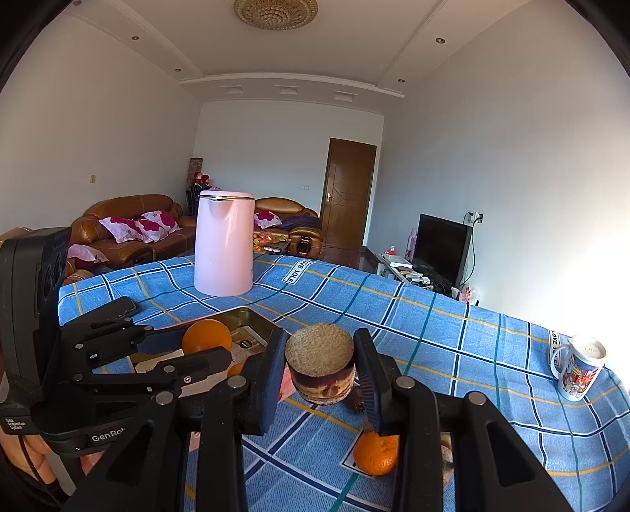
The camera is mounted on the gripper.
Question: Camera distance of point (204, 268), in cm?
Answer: 47.6cm

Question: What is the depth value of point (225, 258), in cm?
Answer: 47.5cm

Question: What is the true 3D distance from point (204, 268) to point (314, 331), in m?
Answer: 0.427m

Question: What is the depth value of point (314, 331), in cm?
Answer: 11.7cm

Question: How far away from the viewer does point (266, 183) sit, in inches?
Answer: 166.8in

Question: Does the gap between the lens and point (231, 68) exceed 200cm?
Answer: yes

